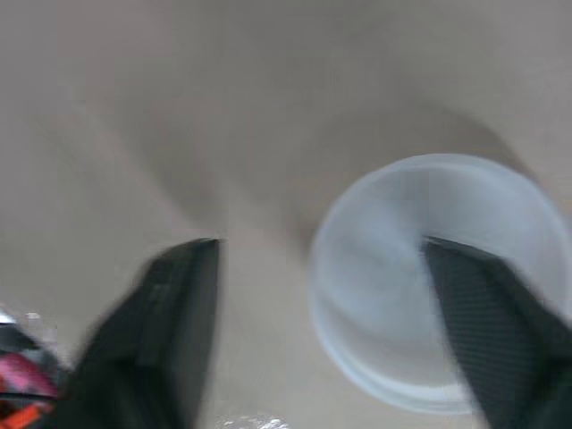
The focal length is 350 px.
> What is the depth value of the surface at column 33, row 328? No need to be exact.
117mm
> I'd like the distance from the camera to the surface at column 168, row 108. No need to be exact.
107mm
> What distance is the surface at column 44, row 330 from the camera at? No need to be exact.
116mm
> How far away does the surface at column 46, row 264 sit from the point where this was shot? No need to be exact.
114mm
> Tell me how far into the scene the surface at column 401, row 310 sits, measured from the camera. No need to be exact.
103mm
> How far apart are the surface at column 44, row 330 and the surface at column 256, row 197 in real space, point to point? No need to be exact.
86mm
